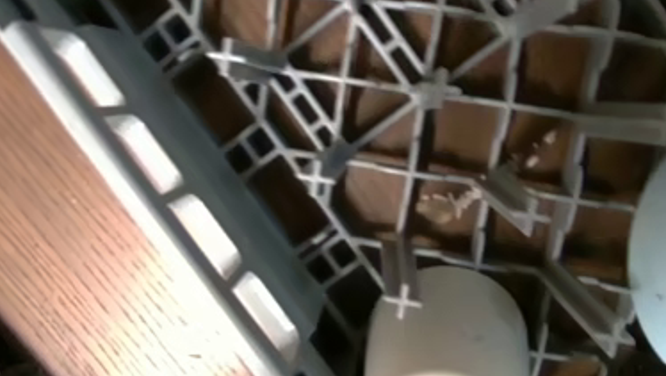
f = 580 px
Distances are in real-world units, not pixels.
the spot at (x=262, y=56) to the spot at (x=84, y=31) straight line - 3 inches.
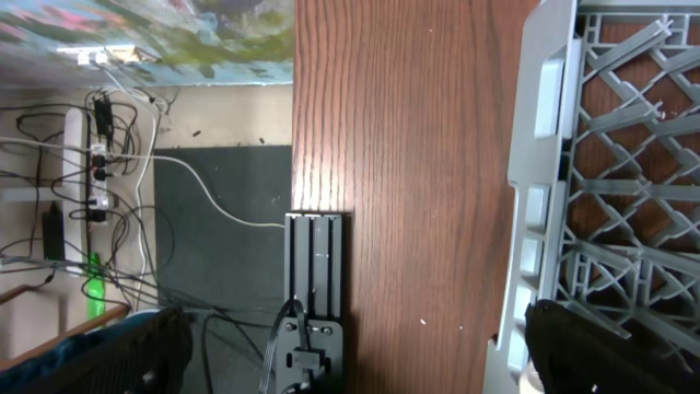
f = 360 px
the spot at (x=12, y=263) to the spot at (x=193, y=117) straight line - 39 inches.
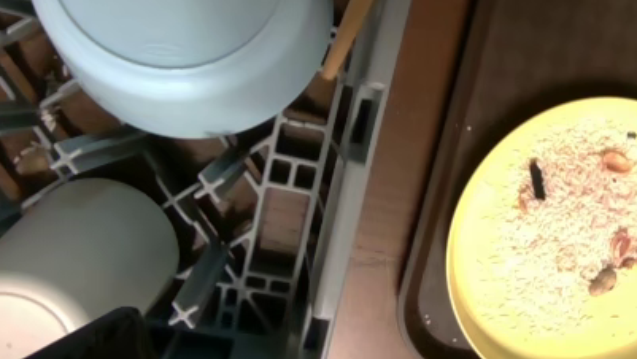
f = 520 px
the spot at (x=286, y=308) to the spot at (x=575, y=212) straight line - 7 inches.
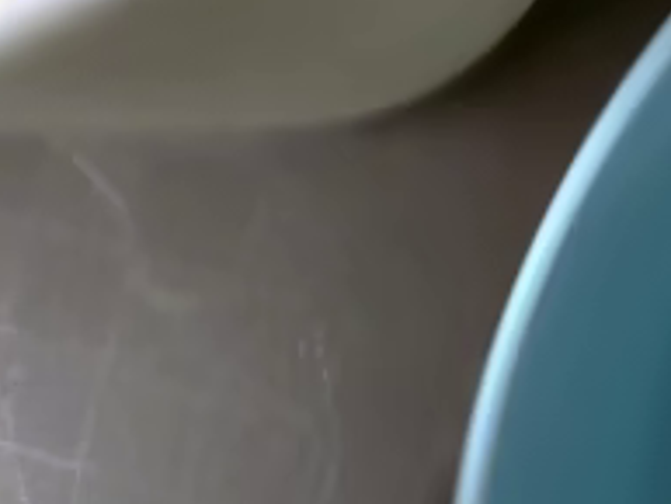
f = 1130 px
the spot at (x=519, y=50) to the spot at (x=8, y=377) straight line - 3 inches.
